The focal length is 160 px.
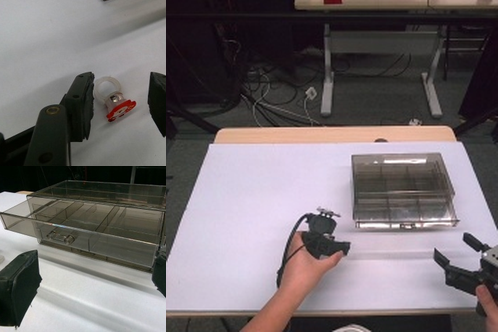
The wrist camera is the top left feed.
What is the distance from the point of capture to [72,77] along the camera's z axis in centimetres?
12.7

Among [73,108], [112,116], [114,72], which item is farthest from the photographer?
[114,72]

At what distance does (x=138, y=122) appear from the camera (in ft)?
0.403

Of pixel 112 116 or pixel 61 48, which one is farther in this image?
pixel 61 48

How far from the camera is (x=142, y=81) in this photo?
0.429 ft

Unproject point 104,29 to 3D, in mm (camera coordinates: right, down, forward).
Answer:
(19, -48, 139)

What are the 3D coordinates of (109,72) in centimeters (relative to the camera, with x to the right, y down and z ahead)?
(2.2, -0.8, 13.0)

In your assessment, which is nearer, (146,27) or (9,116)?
(9,116)

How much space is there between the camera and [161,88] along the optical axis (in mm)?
69

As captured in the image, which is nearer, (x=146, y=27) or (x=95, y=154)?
(x=95, y=154)

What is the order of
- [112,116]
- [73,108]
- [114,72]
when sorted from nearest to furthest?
[73,108], [112,116], [114,72]

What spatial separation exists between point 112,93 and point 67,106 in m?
0.057

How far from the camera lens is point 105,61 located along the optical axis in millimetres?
132

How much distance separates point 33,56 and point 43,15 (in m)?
0.037

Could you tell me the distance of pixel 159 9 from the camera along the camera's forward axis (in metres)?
0.149

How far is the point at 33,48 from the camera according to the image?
130 mm

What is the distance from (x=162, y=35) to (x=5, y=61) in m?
0.137

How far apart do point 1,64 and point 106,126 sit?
3.51 inches

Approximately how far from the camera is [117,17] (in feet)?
0.467

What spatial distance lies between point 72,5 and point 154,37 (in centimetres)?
8.0

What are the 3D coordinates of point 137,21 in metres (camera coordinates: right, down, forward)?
(0.052, -0.059, 0.144)

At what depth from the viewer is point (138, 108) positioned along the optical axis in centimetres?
12.5
